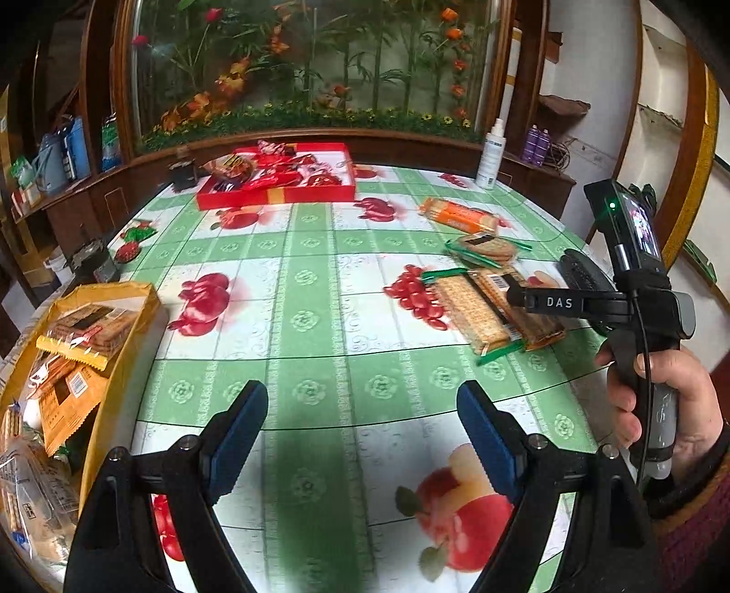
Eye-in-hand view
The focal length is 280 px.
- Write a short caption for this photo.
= Gripper over a table of packaged snacks
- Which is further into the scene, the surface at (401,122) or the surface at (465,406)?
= surface at (401,122)
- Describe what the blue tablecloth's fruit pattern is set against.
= It's not blue; green and white checks.
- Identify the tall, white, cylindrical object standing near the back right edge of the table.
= It is a white bottle with a narrow top.
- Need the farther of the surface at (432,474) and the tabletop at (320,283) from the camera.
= tabletop at (320,283)
